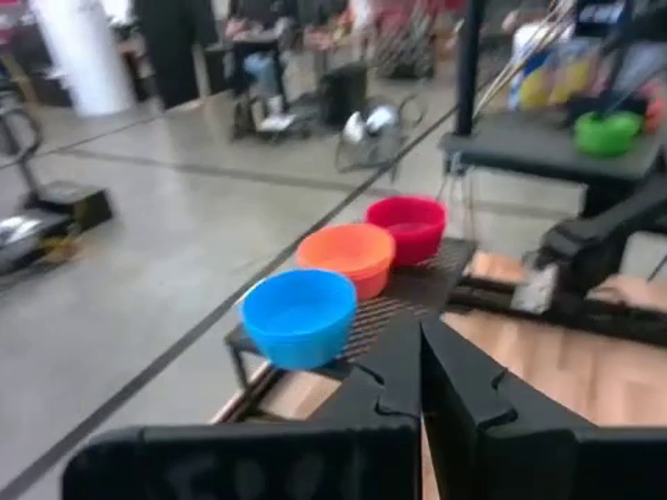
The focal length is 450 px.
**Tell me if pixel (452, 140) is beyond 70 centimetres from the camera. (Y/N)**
Y

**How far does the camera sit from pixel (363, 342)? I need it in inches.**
About 20.0 inches.

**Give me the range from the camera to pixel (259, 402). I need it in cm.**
That's 61.3 centimetres.

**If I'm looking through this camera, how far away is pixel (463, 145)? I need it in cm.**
The camera is 107.2 centimetres from pixel (463, 145).

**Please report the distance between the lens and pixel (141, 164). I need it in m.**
4.282 metres.

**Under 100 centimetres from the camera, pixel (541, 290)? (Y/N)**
Y

